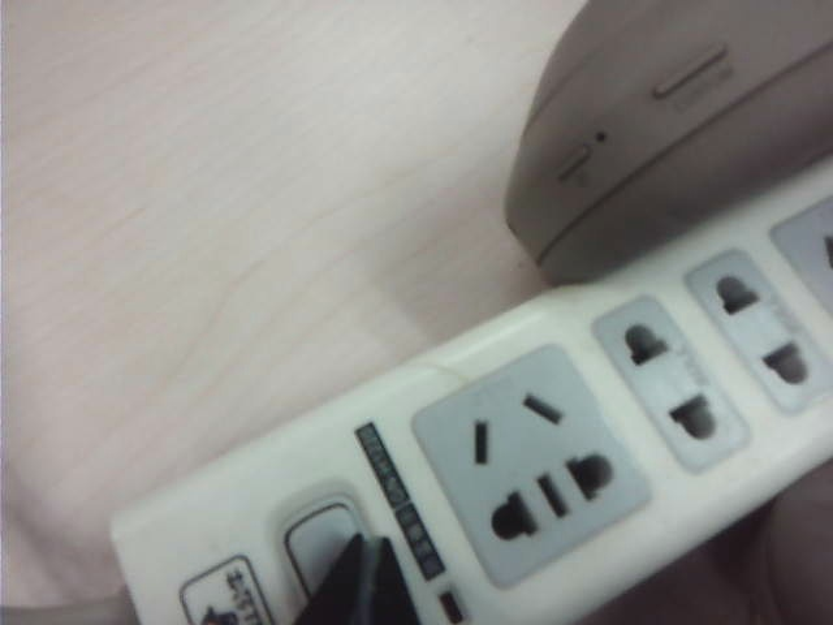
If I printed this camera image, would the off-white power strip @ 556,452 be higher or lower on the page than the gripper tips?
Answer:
Higher.
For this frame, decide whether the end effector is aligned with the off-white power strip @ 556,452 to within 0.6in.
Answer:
no
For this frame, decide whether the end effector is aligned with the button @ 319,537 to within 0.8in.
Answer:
yes
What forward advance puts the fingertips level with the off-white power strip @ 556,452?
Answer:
About 0.6in.
